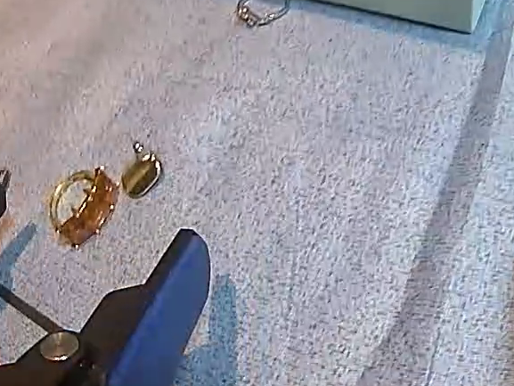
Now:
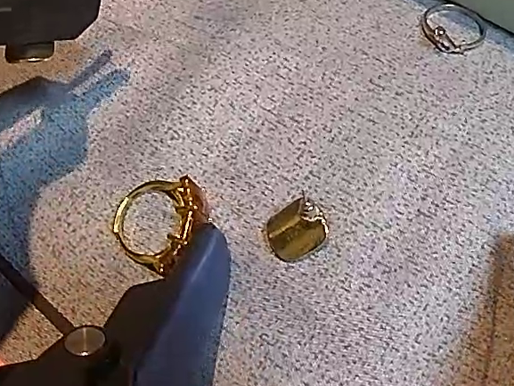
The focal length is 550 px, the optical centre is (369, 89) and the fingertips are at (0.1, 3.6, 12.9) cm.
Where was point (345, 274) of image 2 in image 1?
[177, 199]
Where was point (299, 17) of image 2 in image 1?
[145, 30]
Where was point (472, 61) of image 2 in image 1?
[276, 27]
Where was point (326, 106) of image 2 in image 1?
[162, 84]
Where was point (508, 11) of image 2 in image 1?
out of view
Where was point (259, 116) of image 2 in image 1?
[116, 105]
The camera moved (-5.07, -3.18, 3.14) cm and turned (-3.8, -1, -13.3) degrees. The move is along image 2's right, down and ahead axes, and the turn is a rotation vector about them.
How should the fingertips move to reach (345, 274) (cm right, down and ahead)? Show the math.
In image 1: (177, 199)
Lens distortion: too large to triangulate
Estimated depth: about 11.7 cm
Right of the camera: about -0.5 cm
Down from the camera: about 4.1 cm
From the fingertips = (right, down, depth) - fingertips = (-0.5, 4.1, 11.7) - (0.1, 3.6, 12.9) = (-0.6, 0.5, -1.2) cm
Would closing now pinch that exact spot? yes
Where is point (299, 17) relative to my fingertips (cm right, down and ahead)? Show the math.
In image 1: (145, 30)
Lens distortion: too large to triangulate
Estimated depth: about 16.1 cm
Right of the camera = (x - centre x) * depth / focal length = (299 - 369) * 16.1 / 550 = -2.0 cm
Down from the camera = (y - centre y) * depth / focal length = (17 - 89) * 16.1 / 550 = -2.1 cm
From the fingertips = (right, down, depth) - fingertips = (-2.0, -2.1, 16.1) - (0.1, 3.6, 12.9) = (-2.1, -5.7, 3.2) cm
Would closing now pinch that exact spot? no
